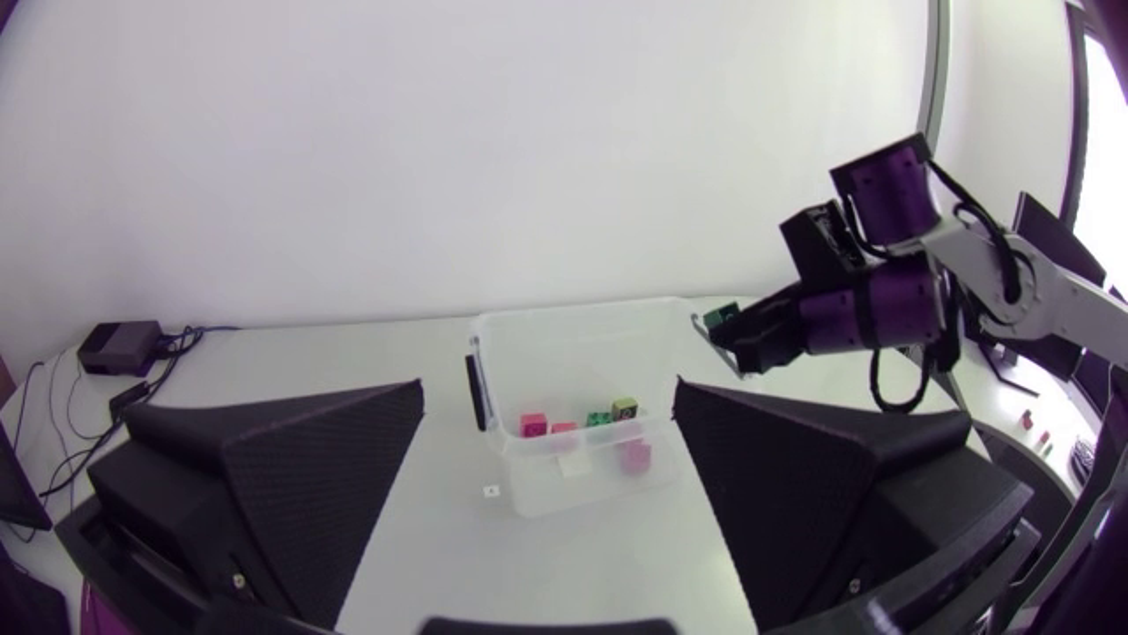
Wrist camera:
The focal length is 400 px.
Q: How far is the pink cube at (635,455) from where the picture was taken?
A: 0.490m
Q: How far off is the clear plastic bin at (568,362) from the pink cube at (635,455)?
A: 0.159m
